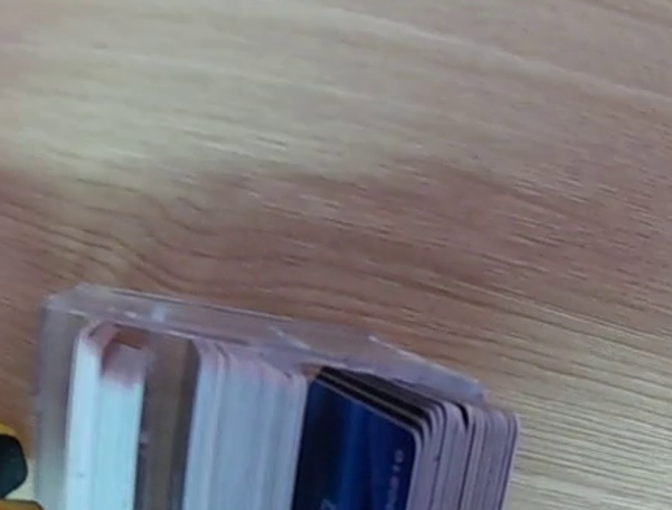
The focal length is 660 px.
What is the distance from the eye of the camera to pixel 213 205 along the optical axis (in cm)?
18.4

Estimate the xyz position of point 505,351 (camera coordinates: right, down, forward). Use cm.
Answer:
(4.6, 2.6, 17.2)

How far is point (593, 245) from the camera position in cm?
17.2

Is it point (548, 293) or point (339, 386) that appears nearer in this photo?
point (339, 386)

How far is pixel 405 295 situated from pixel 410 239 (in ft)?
0.050

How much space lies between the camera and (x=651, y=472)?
0.164 metres

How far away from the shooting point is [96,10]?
195 mm

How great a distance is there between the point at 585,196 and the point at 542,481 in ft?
0.266

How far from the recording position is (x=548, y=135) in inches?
6.93

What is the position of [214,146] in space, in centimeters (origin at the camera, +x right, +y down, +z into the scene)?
(-3.5, -3.2, 18.6)

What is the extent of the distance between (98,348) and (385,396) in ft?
0.195

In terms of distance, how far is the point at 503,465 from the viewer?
0.313ft

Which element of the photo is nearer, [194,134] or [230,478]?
[230,478]

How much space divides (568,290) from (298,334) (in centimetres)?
7.5

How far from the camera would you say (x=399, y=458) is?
100 millimetres

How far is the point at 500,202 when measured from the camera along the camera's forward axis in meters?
0.176

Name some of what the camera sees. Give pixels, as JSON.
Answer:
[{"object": "clear rack", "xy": [103, 318]}]
